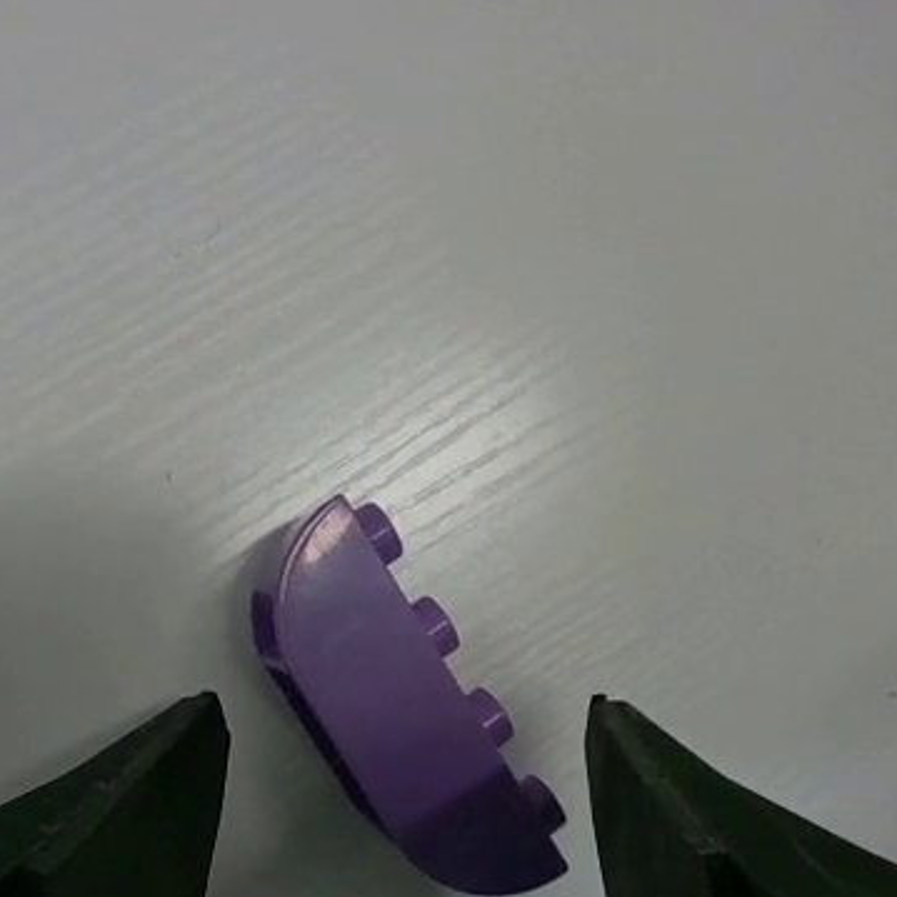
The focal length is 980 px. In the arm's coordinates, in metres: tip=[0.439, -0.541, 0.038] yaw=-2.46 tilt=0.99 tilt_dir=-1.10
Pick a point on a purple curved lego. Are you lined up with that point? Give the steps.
Purple curved lego: pixel (401, 708)
Where the gripper would land, going straight down: (402, 717)
Gap right in the image ≈ -0.005 m
Gap up in the image ≈ 0.002 m
Image right, in the arm's axes = (cos(yaw), sin(yaw)) = (cos(-2.46), sin(-2.46)) = (-0.777, -0.630)
Image up, in the arm's axes = (-sin(yaw), cos(yaw)) = (0.630, -0.777)
Move = gap right * image right + gap up * image up = -0.005 * (-0.777, -0.630) + 0.002 * (0.630, -0.777) = (0.005, 0.002) m
Goal = tip + move = (0.439, -0.541) + (0.005, 0.002) = (0.444, -0.539) m
Length of the move = sqrt(0.005^2 + 0.002^2) = 0.005 m
Lined up (within 0.02 m)? 0.005 < 0.02, so yes
